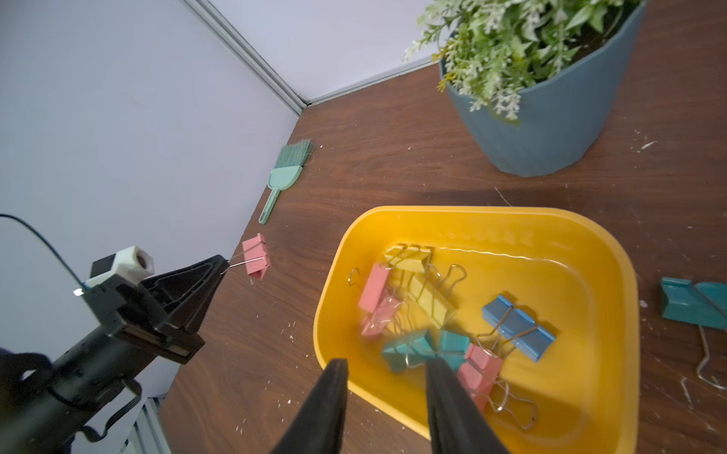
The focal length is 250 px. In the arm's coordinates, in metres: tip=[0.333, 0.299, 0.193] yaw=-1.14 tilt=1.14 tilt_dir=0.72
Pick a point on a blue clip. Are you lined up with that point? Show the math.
Blue clip: at (516, 325)
Going straight down, the gripper lands at: (480, 396)
Error right in the picture ≈ 0.038 m
Error up in the picture ≈ 0.047 m
Picture right, in the arm's axes = (cos(yaw), sin(yaw)) = (cos(-1.14), sin(-1.14)) = (0.418, -0.909)
Picture up, in the arm's axes = (-sin(yaw), cos(yaw)) = (0.909, 0.418)
Move = error right * picture right + error up * picture up = 0.038 * (0.418, -0.909) + 0.047 * (0.909, 0.418) = (0.059, -0.015) m
New position = tip + move = (0.333, 0.299) + (0.059, -0.015) = (0.392, 0.284) m
Length of the move = sqrt(0.059^2 + (-0.015)^2) = 0.061 m
Lined up (within 0.02 m)? 0.061 >= 0.02, so no
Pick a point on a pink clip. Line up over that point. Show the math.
Pink clip: at (478, 372)
Going straight down, the gripper lands at: (480, 396)
Error right in the picture ≈ 0.003 m
Error up in the picture ≈ 0.015 m
Picture right, in the arm's axes = (cos(yaw), sin(yaw)) = (cos(-1.14), sin(-1.14)) = (0.418, -0.909)
Picture up, in the arm's axes = (-sin(yaw), cos(yaw)) = (0.909, 0.418)
Move = error right * picture right + error up * picture up = 0.003 * (0.418, -0.909) + 0.015 * (0.909, 0.418) = (0.015, 0.004) m
New position = tip + move = (0.333, 0.299) + (0.015, 0.004) = (0.348, 0.303) m
Length of the move = sqrt(0.015^2 + 0.004^2) = 0.016 m
Lined up before moving (within 0.02 m)? 0.016 < 0.02, so yes
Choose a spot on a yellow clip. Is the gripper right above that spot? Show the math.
Yellow clip: at (437, 308)
Going straight down, the gripper lands at: (480, 396)
Error right in the picture ≈ -0.025 m
Error up in the picture ≈ 0.070 m
Picture right, in the arm's axes = (cos(yaw), sin(yaw)) = (cos(-1.14), sin(-1.14)) = (0.418, -0.909)
Picture up, in the arm's axes = (-sin(yaw), cos(yaw)) = (0.909, 0.418)
Move = error right * picture right + error up * picture up = -0.025 * (0.418, -0.909) + 0.070 * (0.909, 0.418) = (0.053, 0.052) m
New position = tip + move = (0.333, 0.299) + (0.053, 0.052) = (0.386, 0.351) m
Length of the move = sqrt(0.053^2 + 0.052^2) = 0.074 m
Lined up (within 0.02 m)? 0.074 >= 0.02, so no
